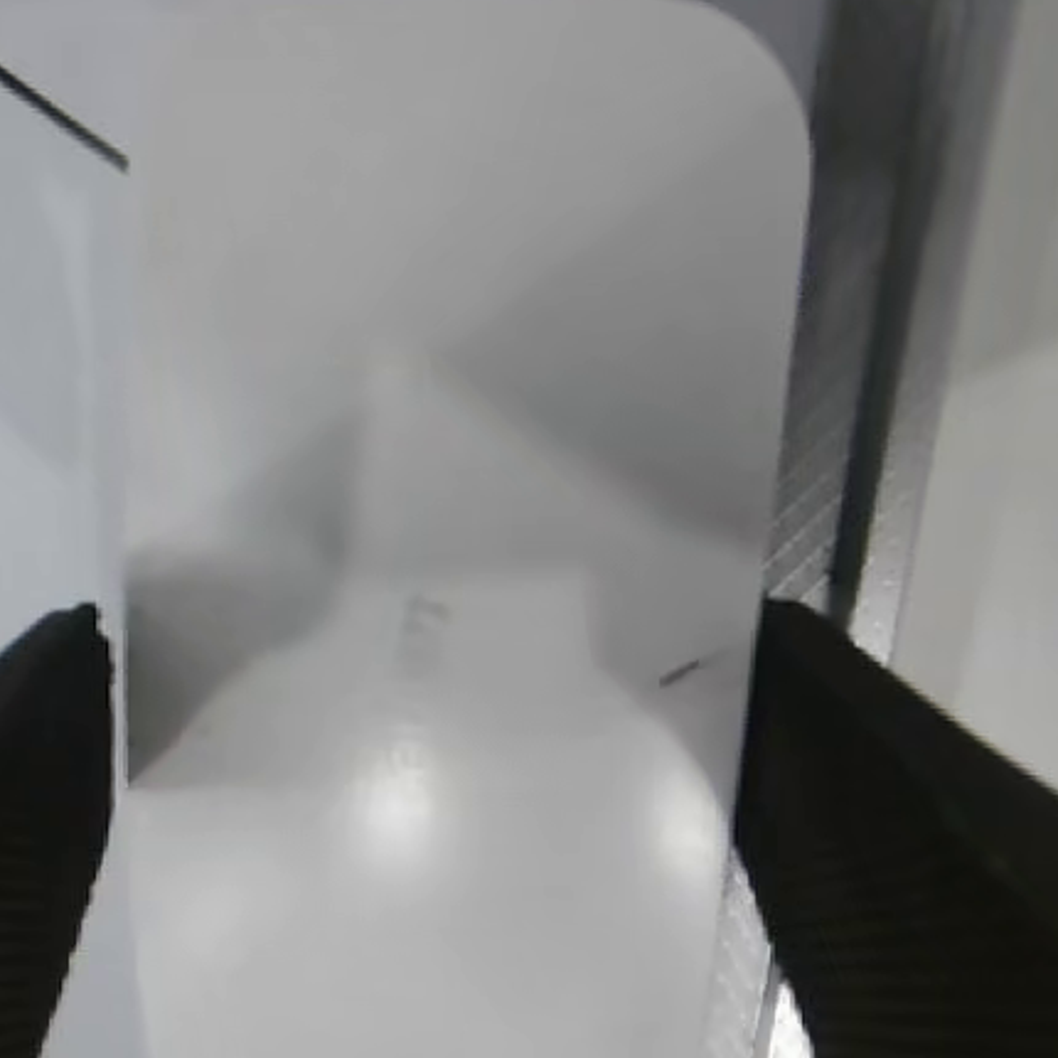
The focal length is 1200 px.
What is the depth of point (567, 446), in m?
0.107
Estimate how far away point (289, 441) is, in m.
0.108
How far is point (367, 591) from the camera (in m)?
0.111
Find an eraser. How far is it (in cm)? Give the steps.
Pixel: (461, 449)
Edges: (128, 517), (763, 539)
Size in pixels = √((763 - 128)² + (539 - 517)²) = 635 px
Actual size ≈ 5.7 cm
Depth = focal length × actual size / size in pixels = 1200 × 5.7 / 635 = 10.8 cm
